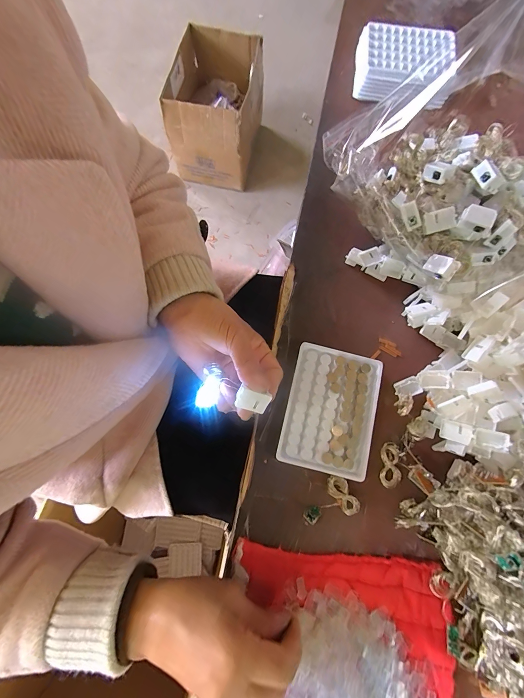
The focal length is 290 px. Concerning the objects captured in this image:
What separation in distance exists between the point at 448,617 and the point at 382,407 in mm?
202

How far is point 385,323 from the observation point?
35.2cm

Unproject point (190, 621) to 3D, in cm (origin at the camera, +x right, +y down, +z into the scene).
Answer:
(-5.4, 20.8, 22.1)

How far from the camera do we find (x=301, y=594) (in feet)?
0.911

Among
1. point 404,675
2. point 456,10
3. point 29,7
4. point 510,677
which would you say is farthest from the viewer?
point 456,10

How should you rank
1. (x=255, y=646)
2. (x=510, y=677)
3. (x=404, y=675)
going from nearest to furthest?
1. (x=255, y=646)
2. (x=510, y=677)
3. (x=404, y=675)

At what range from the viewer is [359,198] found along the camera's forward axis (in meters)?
0.345

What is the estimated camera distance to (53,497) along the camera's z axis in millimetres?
388

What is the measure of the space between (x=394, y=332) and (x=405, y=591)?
266mm

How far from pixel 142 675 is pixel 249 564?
0.705m

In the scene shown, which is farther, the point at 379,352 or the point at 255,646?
the point at 379,352

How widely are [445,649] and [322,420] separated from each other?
0.233 metres

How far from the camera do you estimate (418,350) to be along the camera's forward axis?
0.344m

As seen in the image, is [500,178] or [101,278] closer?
[101,278]

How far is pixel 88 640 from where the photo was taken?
21.8 centimetres

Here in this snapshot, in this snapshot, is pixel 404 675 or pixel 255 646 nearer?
pixel 255 646

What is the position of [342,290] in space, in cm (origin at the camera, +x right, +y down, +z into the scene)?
(10.0, -7.3, 36.2)

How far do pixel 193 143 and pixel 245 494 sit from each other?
119.9 centimetres

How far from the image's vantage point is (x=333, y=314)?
35.6 centimetres

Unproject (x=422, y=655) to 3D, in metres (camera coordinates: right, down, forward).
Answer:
(0.150, 0.287, 0.271)

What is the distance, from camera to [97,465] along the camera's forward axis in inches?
14.85

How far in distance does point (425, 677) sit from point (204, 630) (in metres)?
0.219

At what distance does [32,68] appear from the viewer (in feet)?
0.545
